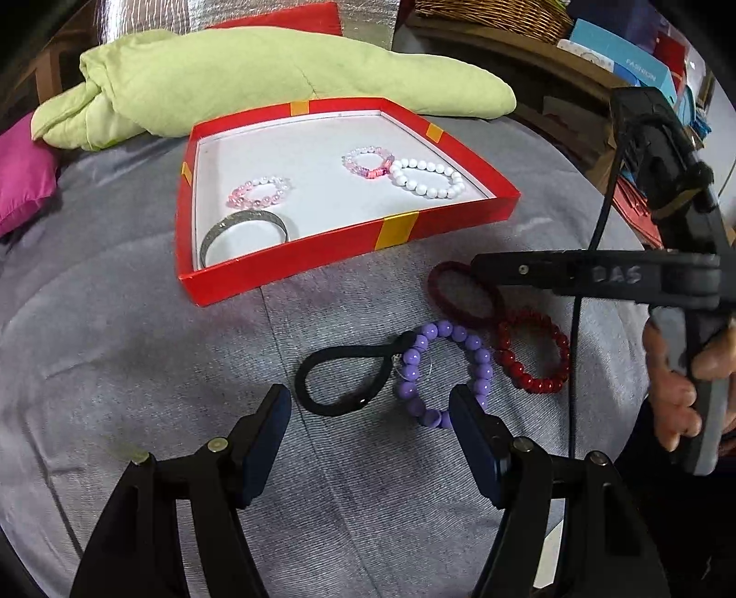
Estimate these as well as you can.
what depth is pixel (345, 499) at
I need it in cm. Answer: About 11.1 centimeters from the camera.
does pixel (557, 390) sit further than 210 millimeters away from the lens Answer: No.
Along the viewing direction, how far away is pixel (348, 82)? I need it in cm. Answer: I'd estimate 30.5 centimeters.
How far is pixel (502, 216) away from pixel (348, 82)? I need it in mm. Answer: That's roughly 303 millimeters.
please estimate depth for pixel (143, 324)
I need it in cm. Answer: Looks like 13.9 centimeters.
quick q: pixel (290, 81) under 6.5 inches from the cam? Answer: No.
